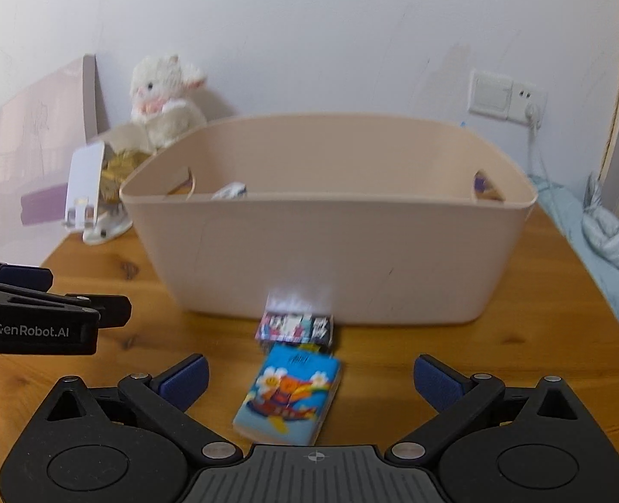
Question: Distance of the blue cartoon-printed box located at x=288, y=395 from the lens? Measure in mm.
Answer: Close to 175 mm.

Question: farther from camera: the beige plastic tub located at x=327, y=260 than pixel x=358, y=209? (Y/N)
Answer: Y

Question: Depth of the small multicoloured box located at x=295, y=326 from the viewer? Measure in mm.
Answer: I'd say 217 mm.

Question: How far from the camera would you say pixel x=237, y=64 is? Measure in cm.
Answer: Approximately 52.8 cm.

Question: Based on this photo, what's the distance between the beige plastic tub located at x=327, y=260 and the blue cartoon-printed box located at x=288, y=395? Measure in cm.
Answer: Approximately 8.4 cm.

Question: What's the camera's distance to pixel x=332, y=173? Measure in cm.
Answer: I'd estimate 35.8 cm.

